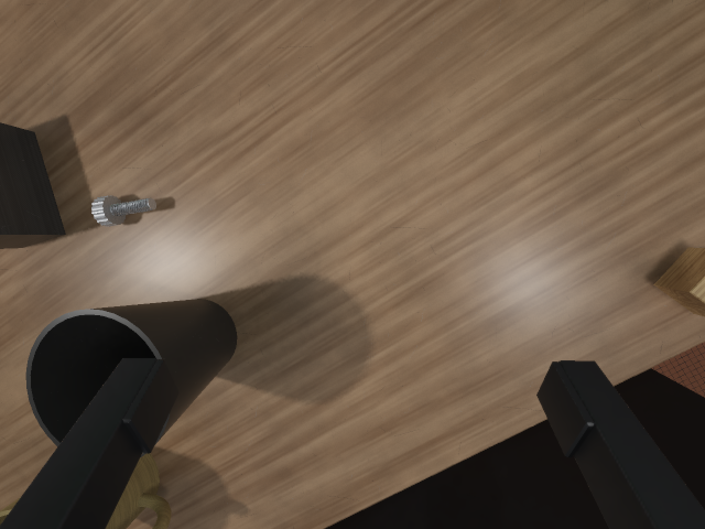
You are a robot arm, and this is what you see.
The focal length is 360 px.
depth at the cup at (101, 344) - 24.3 cm
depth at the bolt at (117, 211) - 28.6 cm
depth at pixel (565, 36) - 24.5 cm
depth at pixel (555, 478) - 61.3 cm
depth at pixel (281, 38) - 27.1 cm
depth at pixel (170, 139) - 29.1 cm
